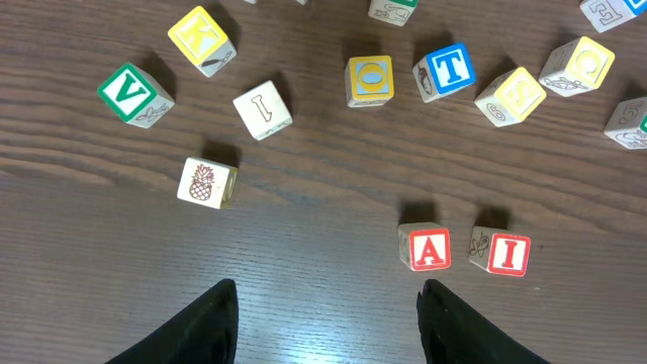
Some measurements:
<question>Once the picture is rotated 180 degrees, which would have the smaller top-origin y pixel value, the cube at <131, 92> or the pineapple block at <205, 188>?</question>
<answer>The pineapple block</answer>
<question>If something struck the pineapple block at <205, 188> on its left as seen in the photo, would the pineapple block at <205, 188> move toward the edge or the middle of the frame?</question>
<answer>The middle</answer>
